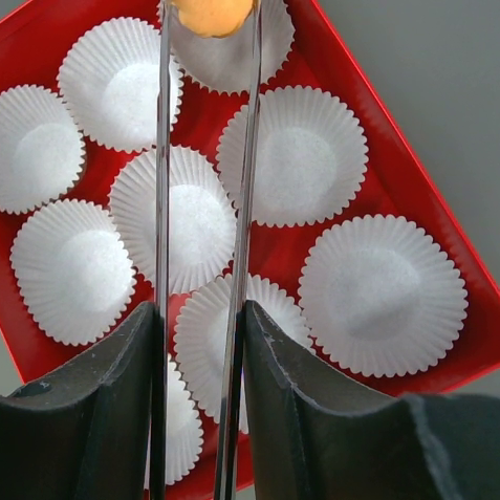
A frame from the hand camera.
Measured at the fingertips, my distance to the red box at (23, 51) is 18.2 centimetres.
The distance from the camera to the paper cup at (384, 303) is 20.5 centimetres.
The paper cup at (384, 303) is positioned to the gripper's right.
